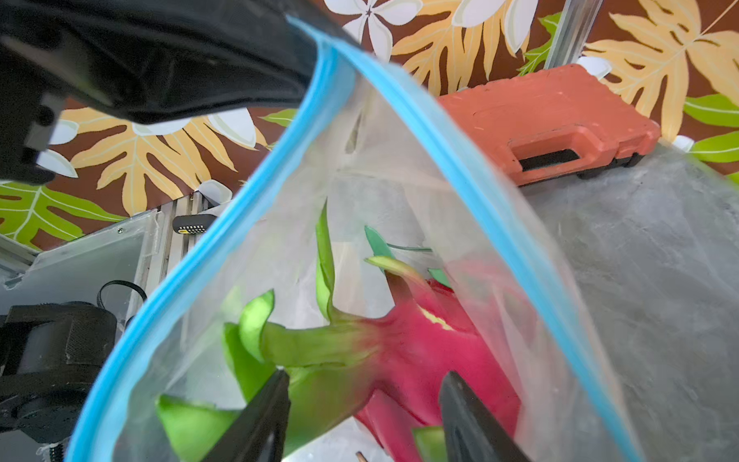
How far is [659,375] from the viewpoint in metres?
0.264

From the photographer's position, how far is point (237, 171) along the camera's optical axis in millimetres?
499

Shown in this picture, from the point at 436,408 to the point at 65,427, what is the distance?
0.297 m

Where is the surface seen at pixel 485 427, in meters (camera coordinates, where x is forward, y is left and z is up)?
(0.070, -0.029, -0.045)

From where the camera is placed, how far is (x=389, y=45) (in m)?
0.434

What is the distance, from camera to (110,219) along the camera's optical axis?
18.72 inches

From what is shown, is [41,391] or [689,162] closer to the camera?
[41,391]

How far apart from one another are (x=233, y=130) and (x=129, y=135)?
141 millimetres

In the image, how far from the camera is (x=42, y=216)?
42.9 cm

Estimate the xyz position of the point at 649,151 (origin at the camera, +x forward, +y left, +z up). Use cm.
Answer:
(37.0, -36.6, 9.7)

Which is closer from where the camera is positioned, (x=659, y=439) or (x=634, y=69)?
(x=659, y=439)

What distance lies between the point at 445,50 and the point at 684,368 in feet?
1.589

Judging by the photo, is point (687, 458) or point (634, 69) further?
point (634, 69)

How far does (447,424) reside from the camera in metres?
0.091

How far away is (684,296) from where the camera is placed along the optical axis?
0.298 meters

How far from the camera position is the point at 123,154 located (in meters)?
0.409

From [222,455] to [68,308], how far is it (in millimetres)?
286

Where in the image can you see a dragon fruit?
(418, 346)
